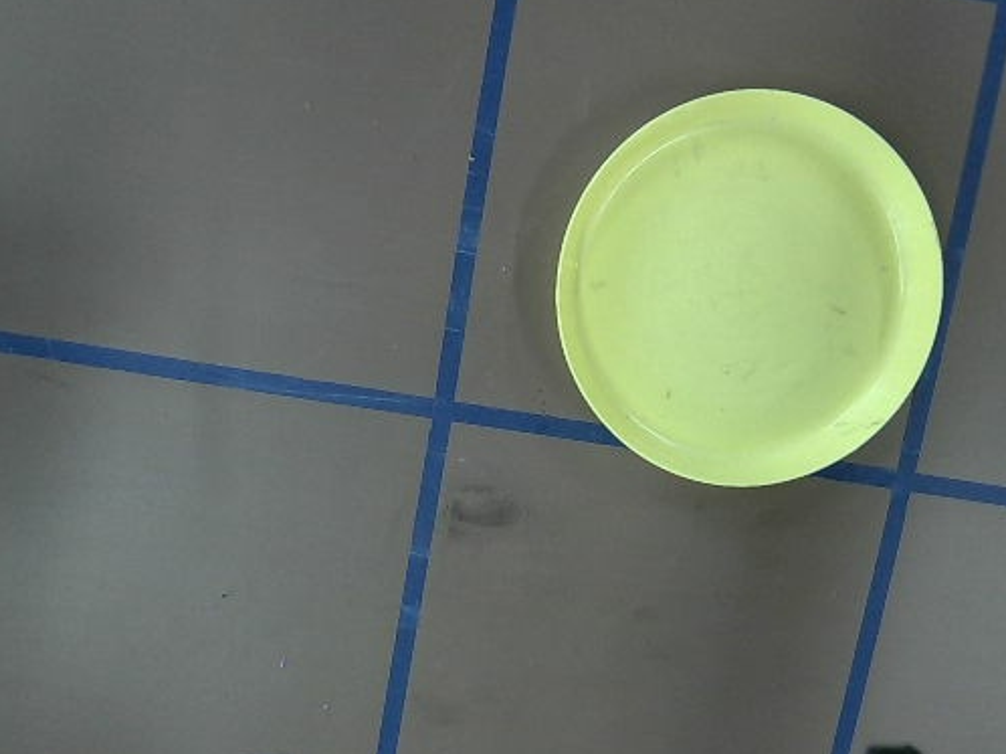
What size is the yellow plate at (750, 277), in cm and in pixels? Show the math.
Real size ~ 18.4 cm
Edges: (748, 89), (748, 484)
Apparent size = 484 - 89 = 395 px
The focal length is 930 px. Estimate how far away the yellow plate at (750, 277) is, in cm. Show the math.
Distance from the camera = focal length * real size / apparent size = 930 * 18.4 / 395 = 43.3 cm
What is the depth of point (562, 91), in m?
0.44
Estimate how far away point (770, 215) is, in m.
0.45
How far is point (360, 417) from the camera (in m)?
0.46
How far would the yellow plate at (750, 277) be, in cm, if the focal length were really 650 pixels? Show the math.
Distance from the camera = focal length * real size / apparent size = 650 * 18.4 / 395 = 30.3 cm
